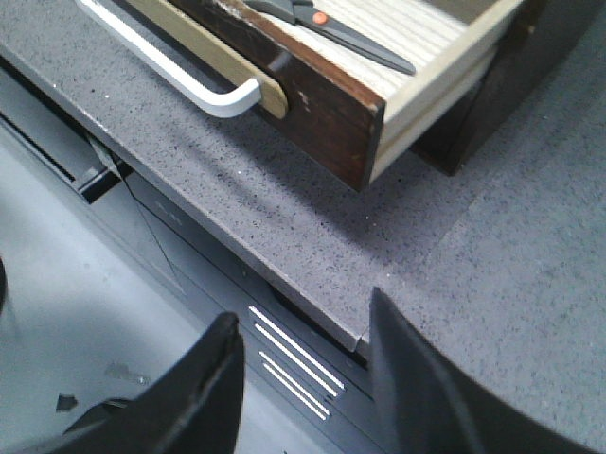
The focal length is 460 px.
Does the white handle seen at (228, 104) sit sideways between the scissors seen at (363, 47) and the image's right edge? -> no
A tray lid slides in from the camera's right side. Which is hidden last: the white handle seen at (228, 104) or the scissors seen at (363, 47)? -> the white handle
